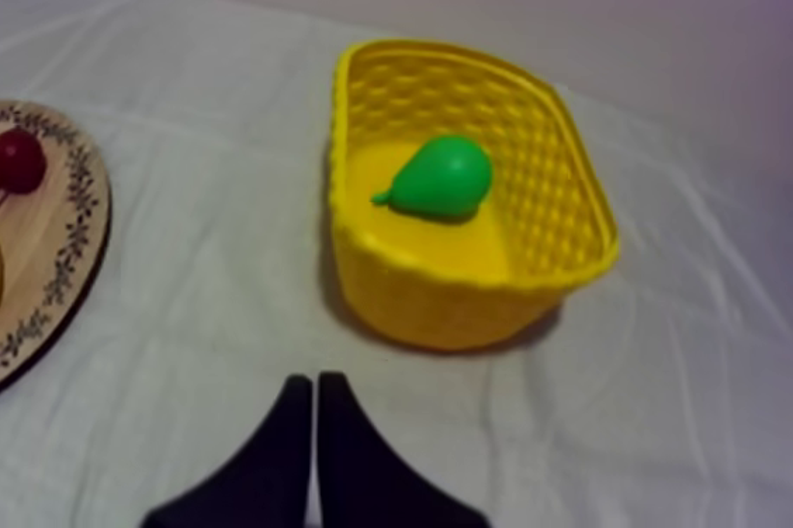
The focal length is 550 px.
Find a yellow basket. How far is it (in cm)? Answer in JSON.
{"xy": [450, 285], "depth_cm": 26.6}
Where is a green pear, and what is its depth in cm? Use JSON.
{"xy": [440, 187], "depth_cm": 39.3}
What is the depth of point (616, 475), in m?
0.315
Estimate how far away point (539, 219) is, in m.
0.377
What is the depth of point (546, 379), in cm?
35.0
